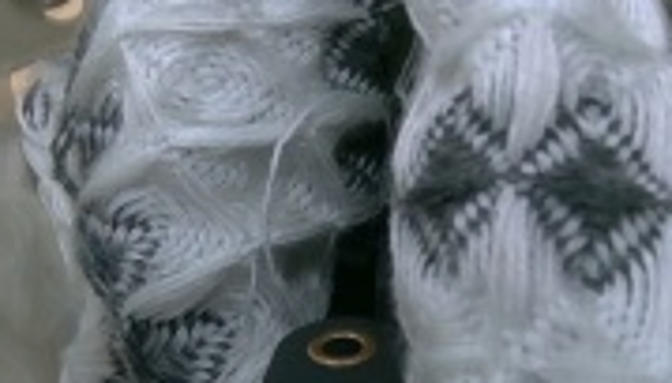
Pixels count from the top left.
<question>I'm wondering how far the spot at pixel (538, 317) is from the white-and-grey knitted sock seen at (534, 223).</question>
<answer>0.8 cm.</answer>
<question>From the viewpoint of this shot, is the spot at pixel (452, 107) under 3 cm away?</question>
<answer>No.</answer>
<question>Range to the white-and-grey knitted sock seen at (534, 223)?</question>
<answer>6.4 cm.</answer>
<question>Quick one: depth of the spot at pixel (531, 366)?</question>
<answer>6.1 cm.</answer>
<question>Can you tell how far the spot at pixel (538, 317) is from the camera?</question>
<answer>6.2 cm.</answer>
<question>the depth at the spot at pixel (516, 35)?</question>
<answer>6.8 cm.</answer>
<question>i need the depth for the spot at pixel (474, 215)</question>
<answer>6.6 cm.</answer>
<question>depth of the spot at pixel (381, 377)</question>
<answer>7.3 cm.</answer>
